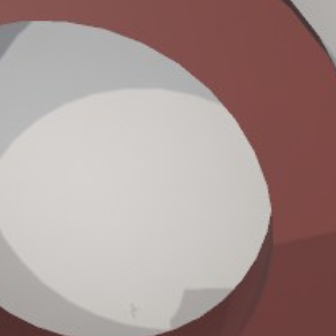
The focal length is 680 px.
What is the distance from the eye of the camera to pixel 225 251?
0.493 feet

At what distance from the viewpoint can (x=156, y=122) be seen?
0.469 ft

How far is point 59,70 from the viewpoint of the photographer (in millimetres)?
143

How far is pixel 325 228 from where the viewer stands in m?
0.120

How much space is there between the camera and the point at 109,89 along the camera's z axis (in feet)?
0.467

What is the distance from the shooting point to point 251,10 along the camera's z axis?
109 millimetres

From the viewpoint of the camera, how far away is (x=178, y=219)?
149mm
